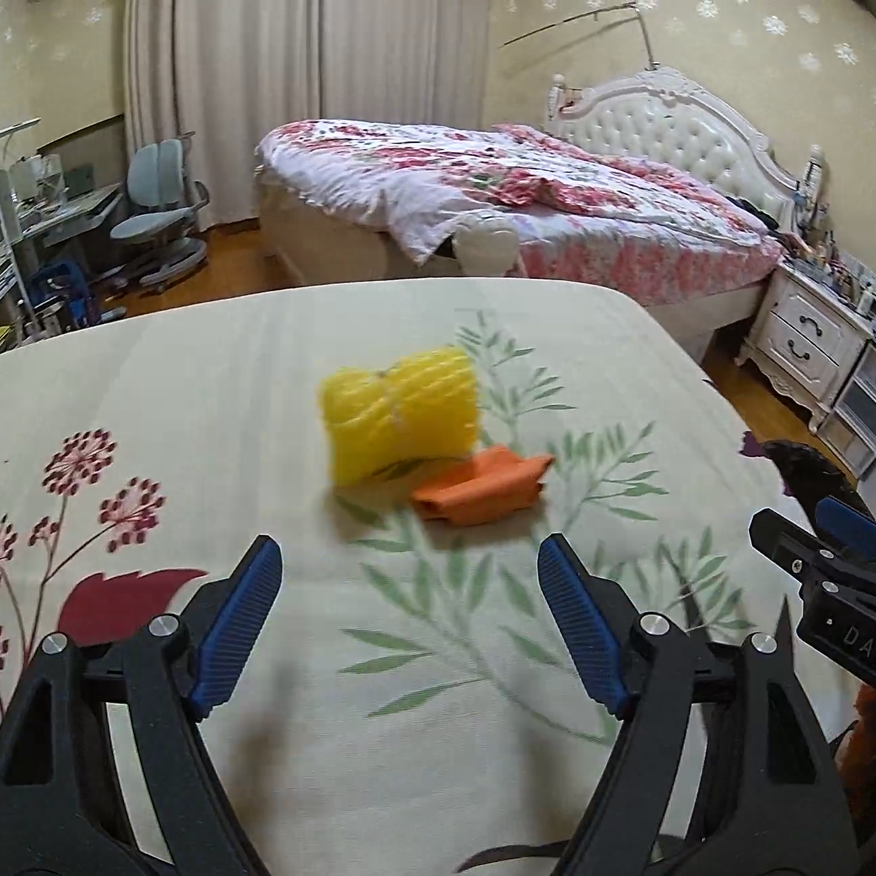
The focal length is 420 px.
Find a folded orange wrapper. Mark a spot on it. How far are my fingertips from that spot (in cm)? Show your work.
Where the fingertips would meet: pixel (410, 544), depth ≈ 13.1 cm
Folded orange wrapper: pixel (482, 492), depth ≈ 15.5 cm
Ahead = object depth − fingertip depth = 15.5 − 13.1 = 2.4 cm
Right of the fingertips ≈ 2.7 cm
Down from the fingertips ≈ -1.3 cm
Total distance = √(ahead² + right² + down²) = √(2.4² + 2.7² + (-1.3)²) = 3.8 cm
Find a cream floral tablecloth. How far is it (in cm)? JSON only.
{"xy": [208, 430], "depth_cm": 20.4}
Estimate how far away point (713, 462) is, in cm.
20.1
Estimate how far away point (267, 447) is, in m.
0.20
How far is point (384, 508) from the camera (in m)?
0.17
